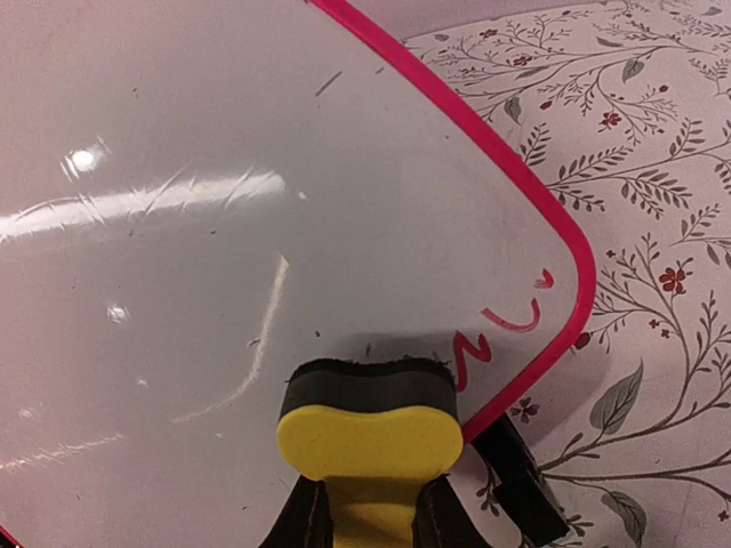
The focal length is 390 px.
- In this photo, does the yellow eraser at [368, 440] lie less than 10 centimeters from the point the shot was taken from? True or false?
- true
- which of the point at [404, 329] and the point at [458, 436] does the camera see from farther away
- My answer is the point at [404, 329].
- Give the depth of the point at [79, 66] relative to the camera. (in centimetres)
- Roughly 9.3 centimeters.
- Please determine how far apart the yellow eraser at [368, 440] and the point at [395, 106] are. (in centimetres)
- Around 8.0 centimeters.
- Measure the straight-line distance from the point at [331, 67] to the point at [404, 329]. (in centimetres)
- I'd say 7.4 centimeters.
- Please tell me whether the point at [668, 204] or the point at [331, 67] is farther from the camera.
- My answer is the point at [668, 204].
